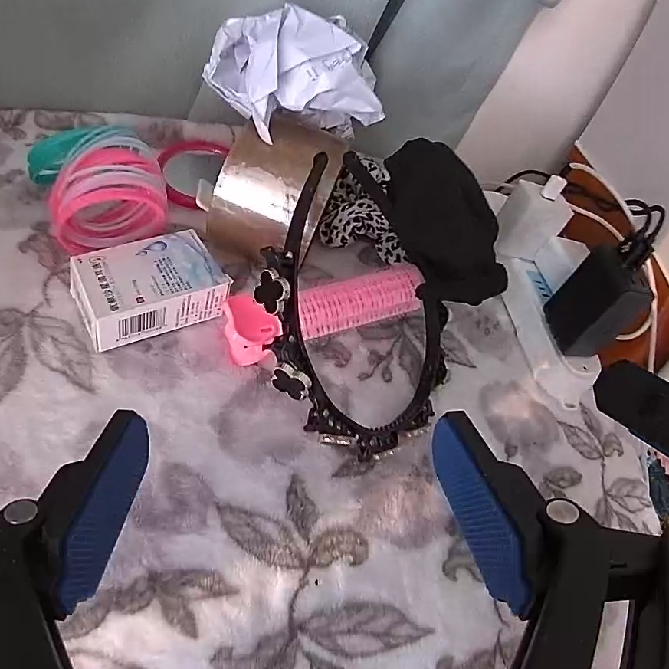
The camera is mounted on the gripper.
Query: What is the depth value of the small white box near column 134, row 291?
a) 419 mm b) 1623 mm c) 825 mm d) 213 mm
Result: d
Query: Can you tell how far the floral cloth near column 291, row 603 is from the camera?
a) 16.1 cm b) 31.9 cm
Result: a
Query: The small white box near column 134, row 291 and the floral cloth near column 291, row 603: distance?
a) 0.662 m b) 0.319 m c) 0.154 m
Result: c
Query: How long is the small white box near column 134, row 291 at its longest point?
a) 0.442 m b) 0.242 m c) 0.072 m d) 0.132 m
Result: c
